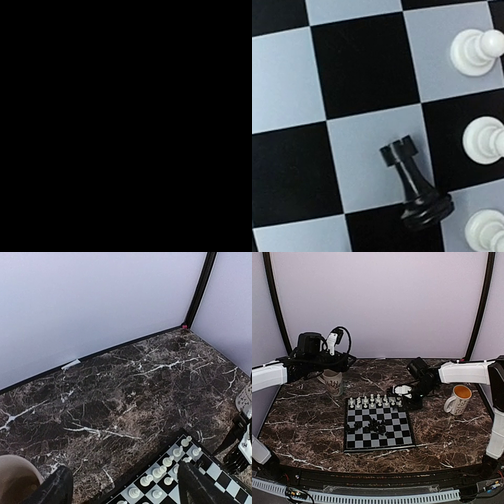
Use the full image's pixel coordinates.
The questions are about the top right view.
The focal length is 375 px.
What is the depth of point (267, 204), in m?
0.119
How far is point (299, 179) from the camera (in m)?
0.120
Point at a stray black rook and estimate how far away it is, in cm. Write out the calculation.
Position in the image: (412, 184)
Edges: (396, 140), (433, 223)
Span in the image = √((433 − 396)² + (223 − 140)²) = 91 px
Real span ≈ 2.9 cm
Distance = focal length × real span / span in the image = 375 × 2.9 / 91 = 12.0 cm
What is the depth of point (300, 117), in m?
0.120
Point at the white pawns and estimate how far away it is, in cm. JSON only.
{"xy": [491, 138], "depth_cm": 10.7}
